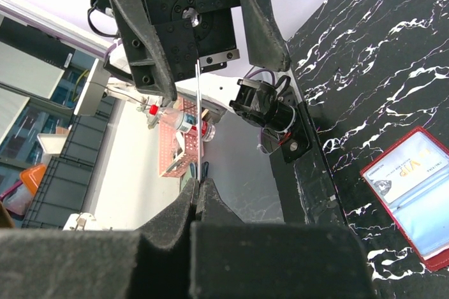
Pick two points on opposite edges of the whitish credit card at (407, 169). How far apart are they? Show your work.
Physical size ≈ 5.5 cm
Endpoints: (393, 150), (418, 183)
Apparent size = √((418 - 393)² + (183 - 150)²) = 41 px
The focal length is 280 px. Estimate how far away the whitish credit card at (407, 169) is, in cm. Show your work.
Depth = focal length · physical size / apparent size = 280 · 5.5 / 41 = 37.6 cm
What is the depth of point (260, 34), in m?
0.211
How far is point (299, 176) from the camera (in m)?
0.544
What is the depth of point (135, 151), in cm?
213.8
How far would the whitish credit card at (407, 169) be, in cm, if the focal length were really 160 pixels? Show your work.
Depth = focal length · physical size / apparent size = 160 · 5.5 / 41 = 21.5 cm
